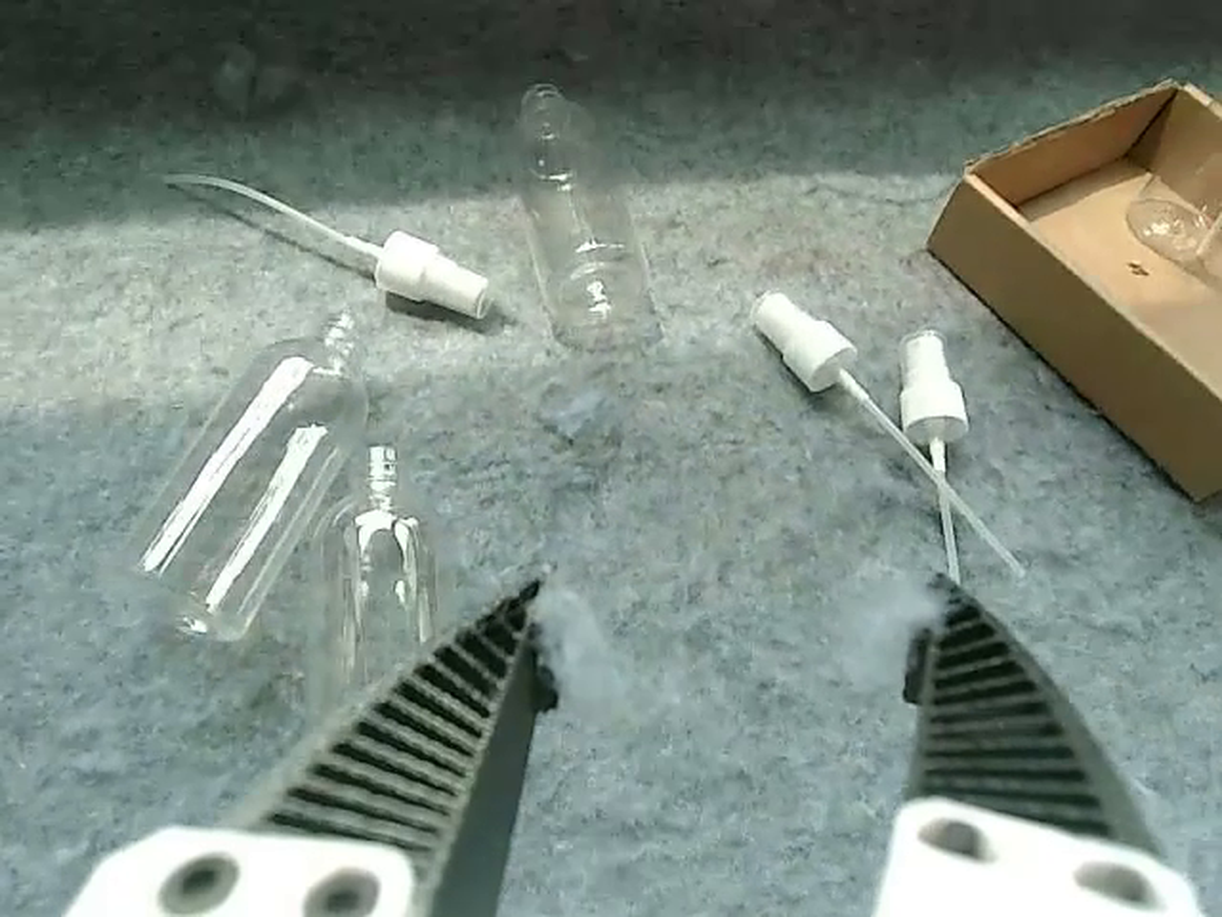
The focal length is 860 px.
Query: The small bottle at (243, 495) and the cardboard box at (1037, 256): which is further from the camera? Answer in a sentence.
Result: The cardboard box is deeper.
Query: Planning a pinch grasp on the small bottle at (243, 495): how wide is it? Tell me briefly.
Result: Around 0.043 m across.
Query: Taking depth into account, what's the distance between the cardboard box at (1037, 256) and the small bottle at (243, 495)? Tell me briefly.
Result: Roughly 0.298 m in a straight line.
